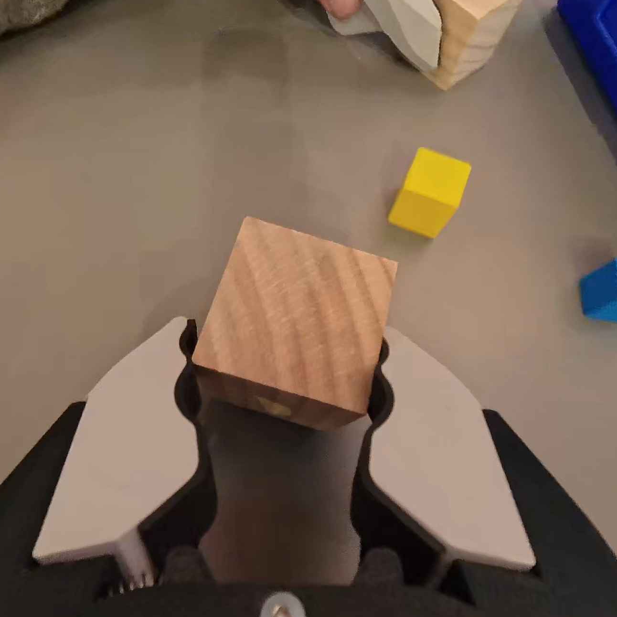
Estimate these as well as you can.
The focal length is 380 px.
Out of the dark wooden cube at (x=295, y=321) and the grey table at (x=72, y=211), which is closer in?
A. the grey table
B. the dark wooden cube
B. the dark wooden cube
how far point (x=390, y=418) from the yellow cube at (x=430, y=192)
A. 42 millimeters
B. 124 millimeters
C. 212 millimeters
D. 72 millimeters
B. 124 millimeters
Depth to the yellow cube at (x=430, y=192), please.
A. 70 millimeters
B. 179 millimeters
C. 112 millimeters
D. 44 millimeters
B. 179 millimeters
I need to know: is point (x=592, y=372) nearer the camera than point (x=390, y=418) is?
A. No
B. Yes
A. No
What is the distance between the camera and point (x=37, y=349)?
A. 59 millimeters
B. 254 millimeters
C. 157 millimeters
D. 96 millimeters
C. 157 millimeters
